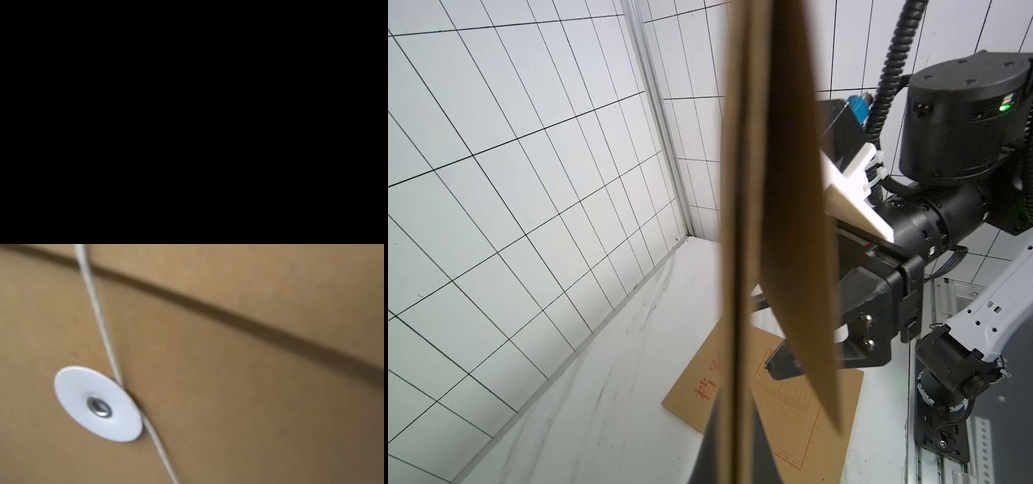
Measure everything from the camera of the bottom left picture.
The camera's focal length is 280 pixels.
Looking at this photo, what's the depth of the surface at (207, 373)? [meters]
Close to 0.057 m.
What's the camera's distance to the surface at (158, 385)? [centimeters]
It's about 6.3 cm away.
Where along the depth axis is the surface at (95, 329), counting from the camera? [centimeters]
6.0 cm or so.
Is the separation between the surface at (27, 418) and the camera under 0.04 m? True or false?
false
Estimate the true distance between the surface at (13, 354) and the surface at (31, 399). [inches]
About 0.6 in, straight-line.
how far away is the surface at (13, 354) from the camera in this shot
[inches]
About 2.9 in from the camera.
